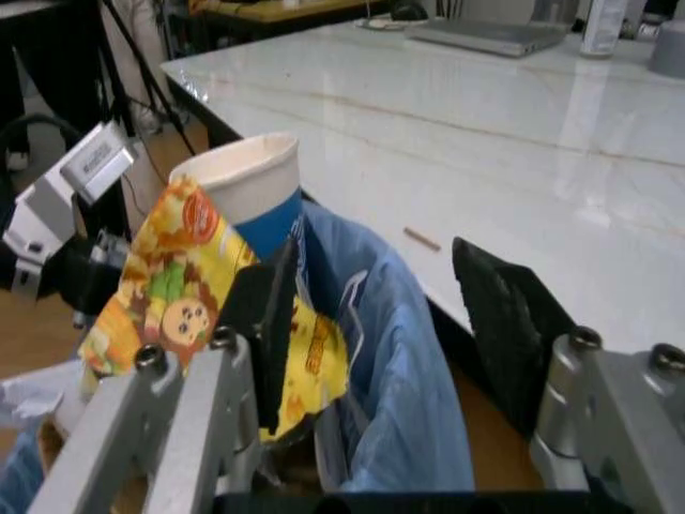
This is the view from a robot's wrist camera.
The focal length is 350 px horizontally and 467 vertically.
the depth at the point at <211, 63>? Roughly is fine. Around 84 centimeters
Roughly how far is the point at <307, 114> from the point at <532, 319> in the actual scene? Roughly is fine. Around 49 centimeters
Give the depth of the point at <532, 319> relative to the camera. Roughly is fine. Around 9 centimeters
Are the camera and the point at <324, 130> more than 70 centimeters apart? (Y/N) N
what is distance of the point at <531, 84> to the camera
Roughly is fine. Around 56 centimeters
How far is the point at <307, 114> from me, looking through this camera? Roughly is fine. Around 53 centimeters
